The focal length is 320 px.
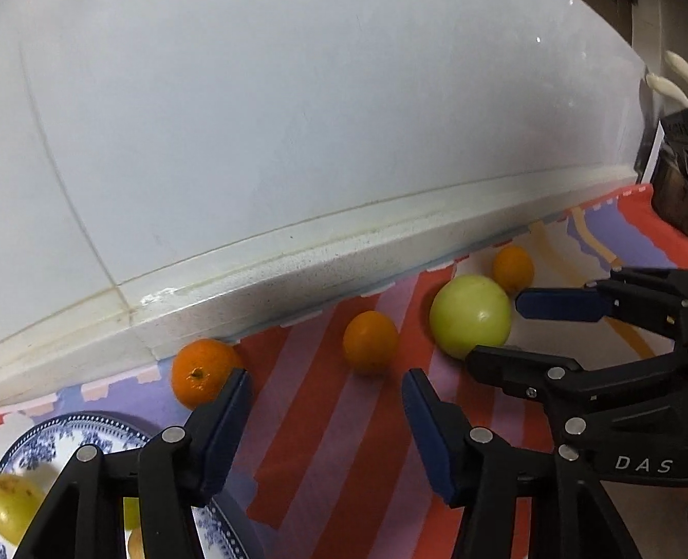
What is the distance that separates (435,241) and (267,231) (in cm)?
11.4

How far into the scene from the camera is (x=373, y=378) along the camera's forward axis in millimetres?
171

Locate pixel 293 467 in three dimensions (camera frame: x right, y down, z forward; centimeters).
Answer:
(-2.4, 9.2, 13.4)

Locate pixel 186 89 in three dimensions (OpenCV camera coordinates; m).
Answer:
(-0.064, -0.081, 0.103)

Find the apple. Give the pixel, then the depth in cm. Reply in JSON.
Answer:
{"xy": [471, 316], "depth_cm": 15.6}

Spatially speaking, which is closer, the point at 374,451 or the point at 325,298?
the point at 374,451

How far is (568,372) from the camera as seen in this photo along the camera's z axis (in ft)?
0.295

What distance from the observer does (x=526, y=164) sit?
230 millimetres

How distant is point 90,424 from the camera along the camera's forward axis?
0.127 metres

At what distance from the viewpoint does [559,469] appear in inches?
2.06

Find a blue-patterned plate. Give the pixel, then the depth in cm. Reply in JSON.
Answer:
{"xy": [74, 432], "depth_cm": 12.2}

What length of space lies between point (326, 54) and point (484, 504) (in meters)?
0.168

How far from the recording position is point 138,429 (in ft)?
0.429

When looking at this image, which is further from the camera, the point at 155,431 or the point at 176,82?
the point at 155,431

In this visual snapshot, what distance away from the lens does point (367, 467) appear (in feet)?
0.439

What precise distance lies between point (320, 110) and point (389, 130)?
4.3 cm

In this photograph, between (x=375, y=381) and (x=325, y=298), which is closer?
(x=375, y=381)

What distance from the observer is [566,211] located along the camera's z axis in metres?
0.274

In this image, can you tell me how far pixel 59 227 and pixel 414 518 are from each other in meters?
0.220
